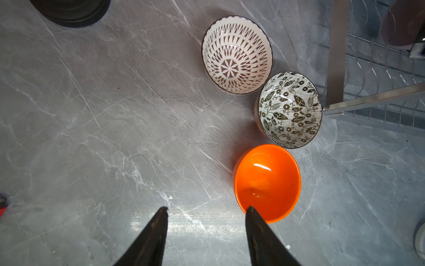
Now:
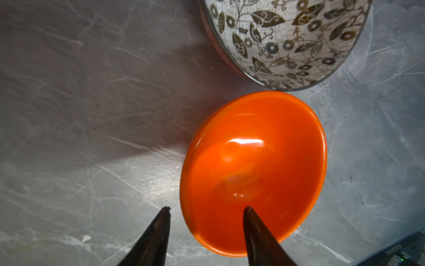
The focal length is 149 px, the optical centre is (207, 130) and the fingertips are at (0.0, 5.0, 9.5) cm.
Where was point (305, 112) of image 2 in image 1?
[291, 159]
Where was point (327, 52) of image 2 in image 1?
[303, 137]
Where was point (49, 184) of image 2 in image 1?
[168, 162]
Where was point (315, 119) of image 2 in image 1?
[296, 164]
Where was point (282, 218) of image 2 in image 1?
[276, 212]
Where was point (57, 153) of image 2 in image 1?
[177, 150]
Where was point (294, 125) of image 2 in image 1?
[286, 164]
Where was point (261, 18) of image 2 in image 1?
[277, 115]
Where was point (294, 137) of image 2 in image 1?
[285, 171]
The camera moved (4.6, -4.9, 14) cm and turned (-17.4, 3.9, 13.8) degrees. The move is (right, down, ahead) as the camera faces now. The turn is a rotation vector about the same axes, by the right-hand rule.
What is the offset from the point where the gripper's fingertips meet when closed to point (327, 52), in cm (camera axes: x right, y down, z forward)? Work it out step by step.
Same point in image 1: (303, 137)
Lens distortion: small
Without the rotation = (303, 137) rotated by (17.4, -3.9, -13.8) degrees = (287, 69)
Parallax in x = 287 - 327 = -40 px
Pixels from centre = 287 - 207 = 80 px
Depth = (focal length * move right - pixels from centre * move ahead) / parallax = (149 * 4.6 - 80 * 14) / (-40) = (685.4 - 1120) / (-40) = -434.6 / (-40) = 10.9 cm
Right of the camera ~ 8.8 cm
Down from the camera ~ -5.4 cm
Offset = (right, down, depth) - fingertips = (8.8, -5.4, 10.9) - (0.0, 5.0, 9.5) = (8.8, -10.4, 1.4) cm
Would closing now pinch that exact spot? no
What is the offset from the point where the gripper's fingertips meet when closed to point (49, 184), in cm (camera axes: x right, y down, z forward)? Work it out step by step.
Same point in image 1: (168, 162)
Lens distortion: small
Without the rotation = (168, 162) rotated by (17.4, -3.9, -13.8) degrees = (162, 126)
Parallax in x = 162 - 49 = 113 px
Pixels from centre = 162 - 207 = -45 px
Depth = (focal length * move right - pixels from centre * move ahead) / parallax = (149 * 4.6 - (-45) * 14) / 113 = (685.4 - (-630)) / 113 = 1315.4 / 113 = 11.6 cm
Right of the camera ~ -12.3 cm
Down from the camera ~ 3.9 cm
Offset = (right, down, depth) - fingertips = (-12.3, 3.9, 11.6) - (0.0, 5.0, 9.5) = (-12.3, -1.1, 2.1) cm
Would closing now pinch that exact spot? no
